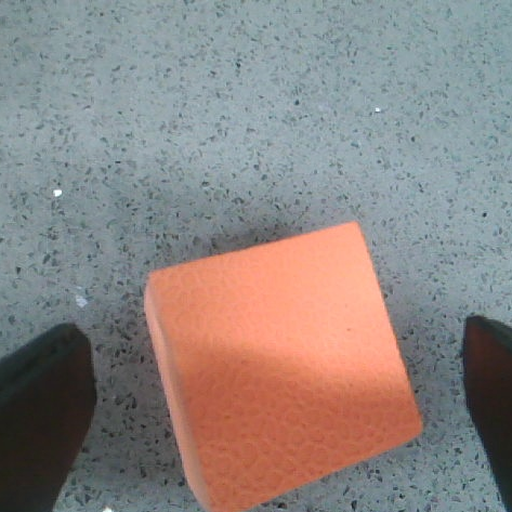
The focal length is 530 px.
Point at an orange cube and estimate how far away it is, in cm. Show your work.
Position in the image: (284, 376)
Edge pixels: (243, 250), (313, 480)
Span in the image = √((313 - 243)² + (480 - 250)²) = 240 px
Real span ≈ 5.8 cm
Depth = focal length × real span / span in the image = 530 × 5.8 / 240 = 12.8 cm
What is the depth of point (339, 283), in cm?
14.3
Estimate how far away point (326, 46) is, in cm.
24.0
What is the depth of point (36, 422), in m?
0.079
